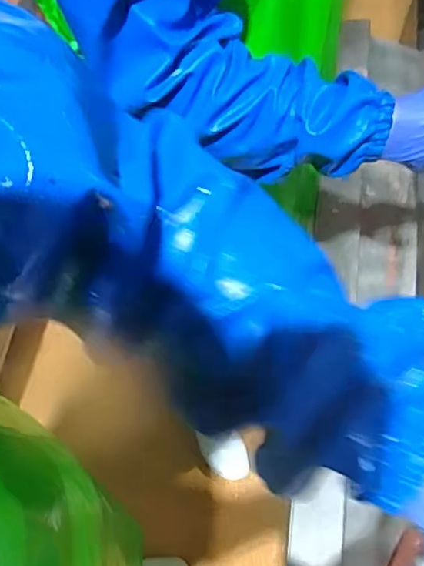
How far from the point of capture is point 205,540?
1280 millimetres

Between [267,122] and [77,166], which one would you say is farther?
[267,122]

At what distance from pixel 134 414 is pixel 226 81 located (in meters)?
1.011

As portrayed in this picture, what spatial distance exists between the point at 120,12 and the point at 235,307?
1.049 ft

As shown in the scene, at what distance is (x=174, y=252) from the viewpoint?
0.276m

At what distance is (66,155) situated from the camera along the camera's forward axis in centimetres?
21.9

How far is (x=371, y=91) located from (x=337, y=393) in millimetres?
378

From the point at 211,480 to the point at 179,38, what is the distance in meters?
1.088

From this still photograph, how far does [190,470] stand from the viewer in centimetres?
134.9

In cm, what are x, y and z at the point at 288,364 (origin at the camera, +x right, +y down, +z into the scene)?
(3.5, 4.0, 25.1)

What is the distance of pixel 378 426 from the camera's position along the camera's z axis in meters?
0.234

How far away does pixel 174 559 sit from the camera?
1.228 metres

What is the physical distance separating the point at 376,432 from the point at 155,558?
1.185 m

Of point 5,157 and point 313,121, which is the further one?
point 313,121

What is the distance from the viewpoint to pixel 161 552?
4.159 ft

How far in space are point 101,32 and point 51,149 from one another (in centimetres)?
31.2

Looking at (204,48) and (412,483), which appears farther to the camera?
(204,48)

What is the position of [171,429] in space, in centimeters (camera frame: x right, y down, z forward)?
(-10.4, 38.4, 137.0)

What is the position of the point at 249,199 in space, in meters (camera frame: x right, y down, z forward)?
(0.019, -0.036, 0.291)

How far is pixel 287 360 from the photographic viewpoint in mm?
252

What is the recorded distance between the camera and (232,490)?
1.329 m
